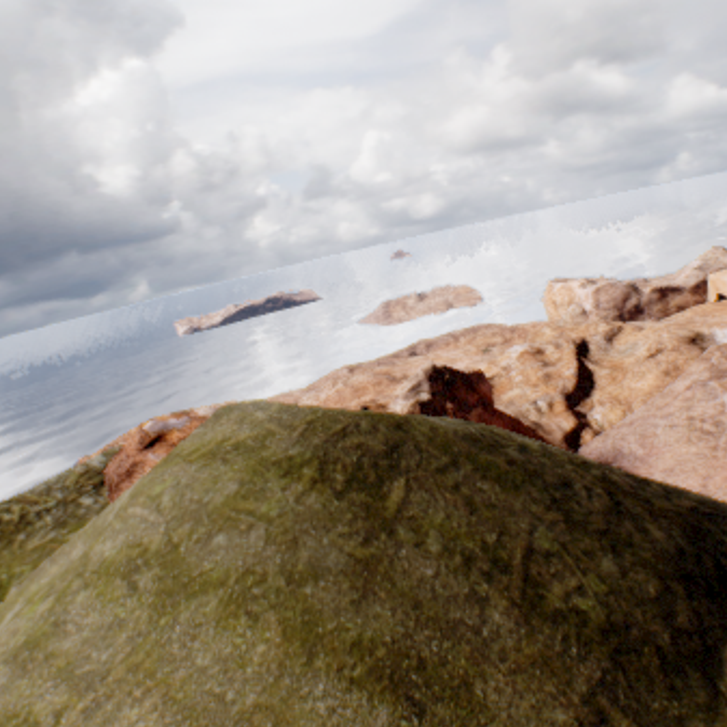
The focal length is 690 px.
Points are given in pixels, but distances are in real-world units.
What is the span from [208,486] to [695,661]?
33.0 ft

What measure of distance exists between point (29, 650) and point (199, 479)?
428 cm

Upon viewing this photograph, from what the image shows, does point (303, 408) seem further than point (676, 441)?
No

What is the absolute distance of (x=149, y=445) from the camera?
3694cm

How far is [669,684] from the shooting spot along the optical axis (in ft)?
40.9

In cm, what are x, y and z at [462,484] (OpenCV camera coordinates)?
(224, 260, 1585)

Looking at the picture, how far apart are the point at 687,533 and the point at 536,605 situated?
618 centimetres

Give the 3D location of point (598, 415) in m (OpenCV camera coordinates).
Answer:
(17.10, 3.59, 50.56)

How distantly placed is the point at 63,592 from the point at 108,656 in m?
2.86

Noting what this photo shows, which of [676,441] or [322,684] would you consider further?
[676,441]

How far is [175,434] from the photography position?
1458 inches

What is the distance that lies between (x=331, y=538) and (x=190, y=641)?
296 cm

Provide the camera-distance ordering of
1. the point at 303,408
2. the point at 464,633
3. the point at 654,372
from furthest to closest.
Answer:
the point at 654,372 → the point at 303,408 → the point at 464,633

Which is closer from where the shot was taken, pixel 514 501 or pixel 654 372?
pixel 514 501

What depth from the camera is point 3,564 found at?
31098 millimetres

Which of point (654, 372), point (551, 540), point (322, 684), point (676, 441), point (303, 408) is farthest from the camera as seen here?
point (654, 372)

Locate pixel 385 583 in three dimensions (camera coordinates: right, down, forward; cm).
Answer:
(43, 389, 1326)

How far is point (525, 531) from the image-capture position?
15.0 m

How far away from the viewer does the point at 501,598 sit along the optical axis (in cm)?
1326

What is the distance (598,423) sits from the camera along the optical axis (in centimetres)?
4945

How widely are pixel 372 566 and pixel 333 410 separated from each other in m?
5.70

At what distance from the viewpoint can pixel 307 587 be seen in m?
13.1

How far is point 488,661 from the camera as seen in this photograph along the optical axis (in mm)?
12154
